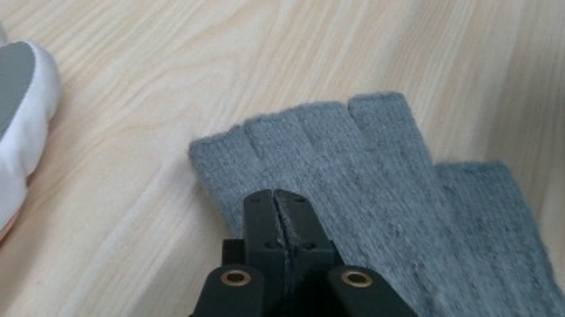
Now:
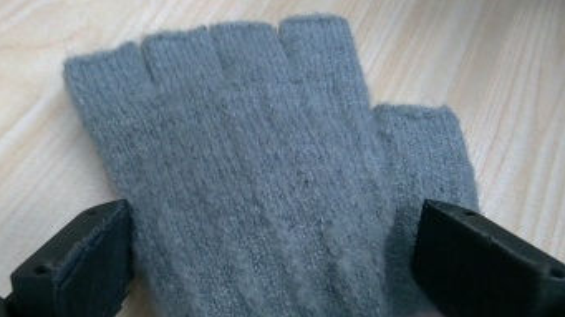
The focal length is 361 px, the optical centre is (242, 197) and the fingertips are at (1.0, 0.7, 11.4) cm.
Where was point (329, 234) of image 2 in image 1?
[422, 275]
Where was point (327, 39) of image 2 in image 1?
[389, 112]
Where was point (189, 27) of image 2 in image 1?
[279, 109]
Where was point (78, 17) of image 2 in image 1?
[182, 100]
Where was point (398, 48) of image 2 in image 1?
[441, 112]
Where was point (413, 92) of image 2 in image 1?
[458, 149]
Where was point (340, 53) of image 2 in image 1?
[402, 123]
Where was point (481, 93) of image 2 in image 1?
[515, 147]
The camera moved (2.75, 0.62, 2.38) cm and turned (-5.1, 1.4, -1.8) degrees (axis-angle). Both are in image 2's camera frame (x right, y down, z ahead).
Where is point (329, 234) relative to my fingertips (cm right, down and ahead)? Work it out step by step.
Match in image 1: (422, 275)
Lens distortion: small
Corrected for the turn = (422, 275) rotated by (5.1, -1.4, 1.8) degrees = (406, 247)
Shift in x = 406 - 329 = 77 px
Pixels from centre = 406 - 242 = 164 px
Depth = (focal length × move right - pixels from centre × move ahead) / shift = (361 × 2.75 - 164 × 2.38) / 77 = (992.75 - 390.32) / 77 = 602.43 / 77 = 7.8 cm
Right of the camera = (x - centre x) × depth / focal length = (329 - 242) × 7.8 / 361 = 1.9 cm
Down from the camera = (y - centre y) × depth / focal length = (234 - 197) × 7.8 / 361 = 0.8 cm
From the fingertips = (right, down, depth) - fingertips = (1.9, 0.8, 7.8) - (1.0, 0.7, 11.4) = (0.9, 0.1, -3.6) cm
Between the fingers? maybe
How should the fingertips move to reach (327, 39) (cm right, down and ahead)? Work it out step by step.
Match in image 1: (389, 112)
Lens distortion: small
Corrected for the turn = (389, 112) rotated by (5.1, -1.4, 1.8) degrees = (385, 83)
Shift in x = 385 - 327 = 58 px
Pixels from centre = 385 - 242 = 143 px
Depth = (focal length × move right - pixels from centre × move ahead) / shift = (361 × 2.75 - 143 × 2.38) / 58 = (992.75 - 340.34) / 58 = 652.41 / 58 = 11.2 cm
Right of the camera = (x - centre x) × depth / focal length = (327 - 242) × 11.2 / 361 = 2.6 cm
Down from the camera = (y - centre y) × depth / focal length = (39 - 197) × 11.2 / 361 = -4.9 cm
From the fingertips = (right, down, depth) - fingertips = (2.6, -4.9, 11.2) - (1.0, 0.7, 11.4) = (1.6, -5.6, -0.2) cm
Between the fingers? no
